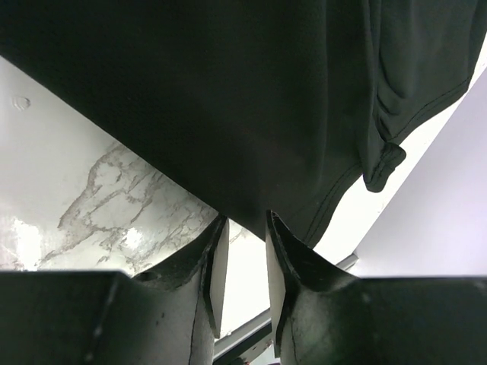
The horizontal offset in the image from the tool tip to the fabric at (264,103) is 0.8 cm to the right.
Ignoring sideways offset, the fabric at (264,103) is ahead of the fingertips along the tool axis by 1.5 cm.
